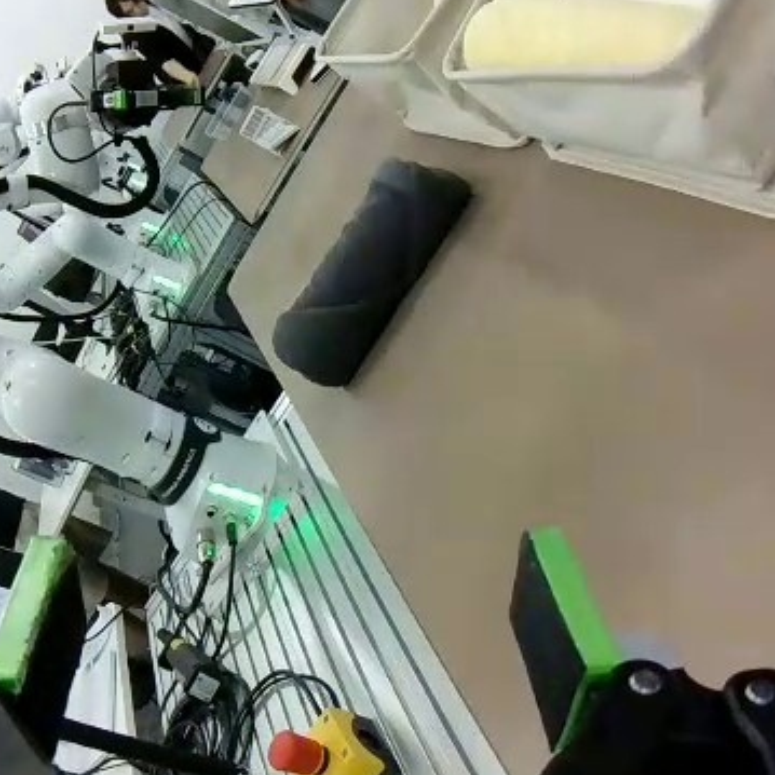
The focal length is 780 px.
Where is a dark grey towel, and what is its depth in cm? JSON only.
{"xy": [413, 204], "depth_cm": 64.4}
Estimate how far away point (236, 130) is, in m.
2.606
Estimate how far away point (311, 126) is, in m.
1.943
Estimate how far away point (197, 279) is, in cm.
216.2
